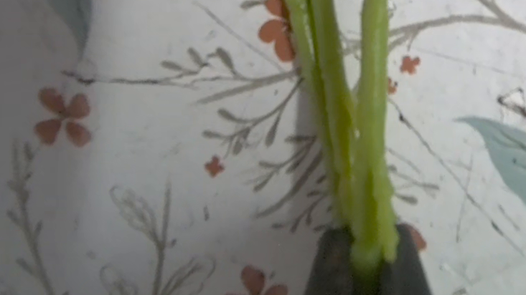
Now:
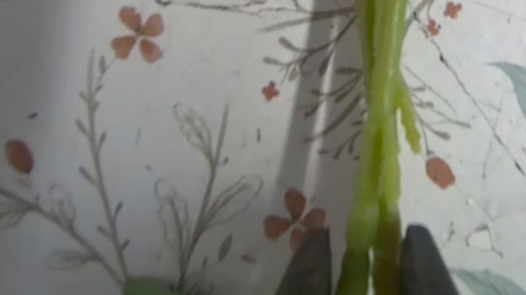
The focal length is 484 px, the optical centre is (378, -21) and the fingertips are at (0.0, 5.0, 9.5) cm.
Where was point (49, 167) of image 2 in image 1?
out of view
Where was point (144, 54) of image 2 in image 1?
[72, 137]
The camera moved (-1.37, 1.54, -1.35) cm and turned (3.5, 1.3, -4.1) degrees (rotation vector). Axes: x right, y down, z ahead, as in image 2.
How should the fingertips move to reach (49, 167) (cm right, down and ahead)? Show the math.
In image 1: out of view, so can't triangulate
Depth ≈ 10.8 cm
Right of the camera ≈ -7.3 cm
Down from the camera ≈ 3.9 cm
Offset = (right, down, depth) − fingertips = (-7.3, 3.9, 10.8) − (0.0, 5.0, 9.5) = (-7.3, -1.1, 1.3) cm
Between the fingers? no
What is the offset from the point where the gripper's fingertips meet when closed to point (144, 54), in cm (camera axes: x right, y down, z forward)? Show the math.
In image 1: (72, 137)
Lens distortion: small
Corrected for the turn = (72, 137) rotated by (-3.5, -1.3, 4.1) degrees = (38, 149)
Shift in x = 38 − 144 = -106 px
Pixels from centre = 38 − 378 = -340 px
Depth = (focal length × move right − pixels from centre × move ahead) ÷ shift = (484 × (-1.37) − (-340) × (-1.35)) ÷ (-106) = (-663.08 − 459) ÷ (-106) = -1122.08 ÷ (-106) = 10.6 cm
Right of the camera = (x − centre x) × depth ÷ focal length = (144 − 378) × 10.6 ÷ 484 = -5.1 cm
Down from the camera = (y − centre y) × depth ÷ focal length = (54 − (-21)) × 10.6 ÷ 484 = 1.6 cm
Offset = (right, down, depth) − fingertips = (-5.1, 1.6, 10.6) − (0.0, 5.0, 9.5) = (-5.1, -3.4, 1.1) cm
Between the fingers? no
